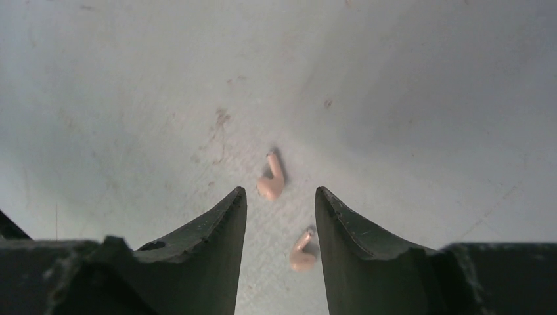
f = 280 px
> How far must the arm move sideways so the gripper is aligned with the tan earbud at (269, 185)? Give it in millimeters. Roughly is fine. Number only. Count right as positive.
-7
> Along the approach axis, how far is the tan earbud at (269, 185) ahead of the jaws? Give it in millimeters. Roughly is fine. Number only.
22
